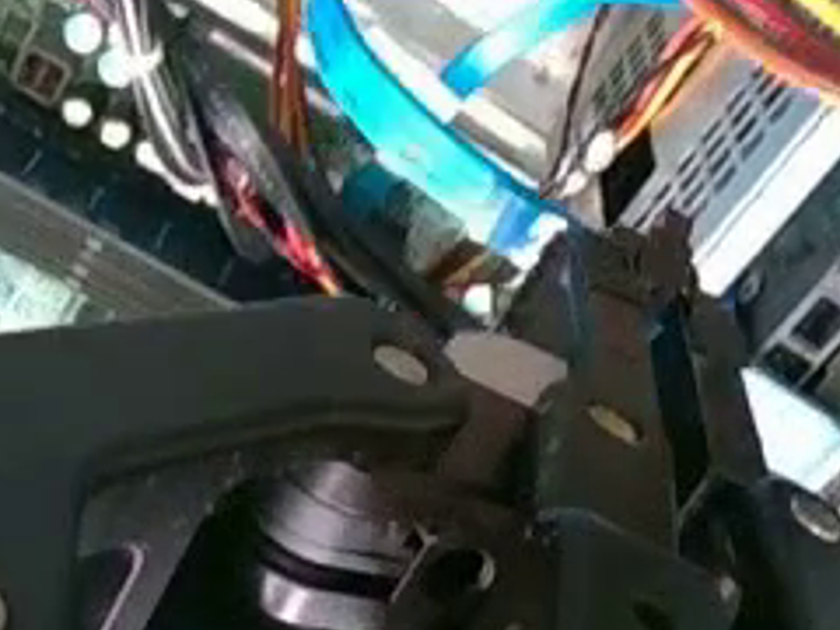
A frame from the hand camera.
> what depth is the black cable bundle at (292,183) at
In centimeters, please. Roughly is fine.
26 cm
